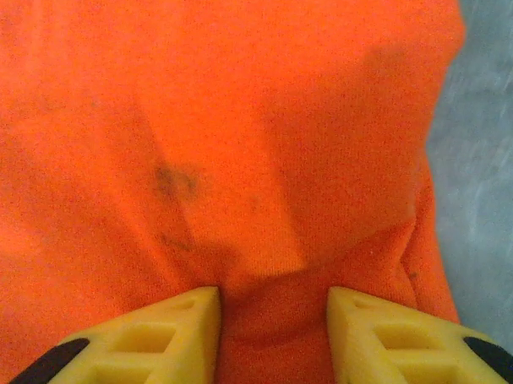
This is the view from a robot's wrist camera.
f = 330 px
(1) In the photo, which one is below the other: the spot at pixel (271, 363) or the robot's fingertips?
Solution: the spot at pixel (271, 363)
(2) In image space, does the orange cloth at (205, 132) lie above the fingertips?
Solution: yes
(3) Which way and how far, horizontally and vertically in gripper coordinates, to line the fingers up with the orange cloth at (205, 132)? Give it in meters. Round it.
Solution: 0.02 to the left, 0.04 up
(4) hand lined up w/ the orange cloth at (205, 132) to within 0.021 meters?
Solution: no
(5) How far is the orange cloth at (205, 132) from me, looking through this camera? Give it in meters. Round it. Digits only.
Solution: 0.09
